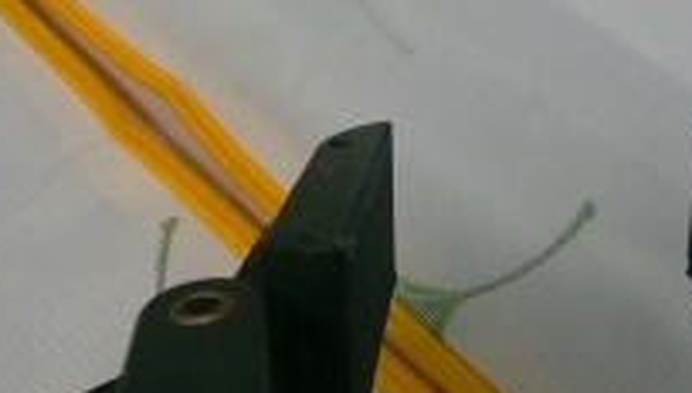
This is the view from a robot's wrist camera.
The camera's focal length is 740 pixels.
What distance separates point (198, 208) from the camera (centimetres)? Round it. about 14cm
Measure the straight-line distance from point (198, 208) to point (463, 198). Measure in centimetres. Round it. about 5cm
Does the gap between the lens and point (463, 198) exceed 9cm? yes
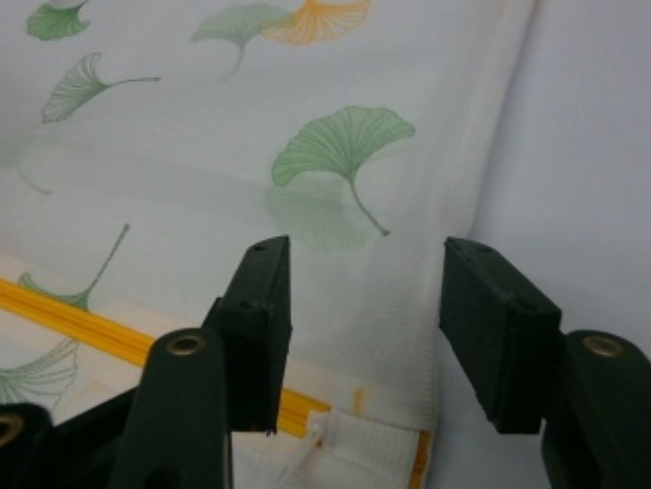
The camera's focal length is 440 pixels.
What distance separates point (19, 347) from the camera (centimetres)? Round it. about 16cm
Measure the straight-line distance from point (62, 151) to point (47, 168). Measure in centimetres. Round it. about 1cm
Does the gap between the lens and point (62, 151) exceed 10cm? yes
